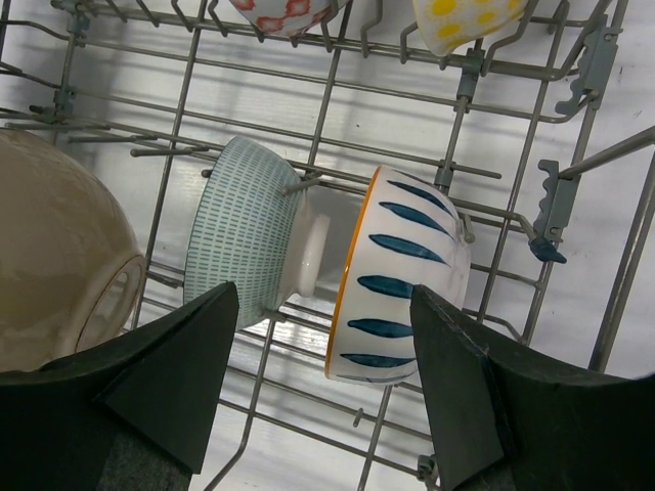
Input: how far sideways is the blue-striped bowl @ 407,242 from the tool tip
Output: 0.034m to the right.
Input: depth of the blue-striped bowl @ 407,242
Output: Approximately 0.162m.
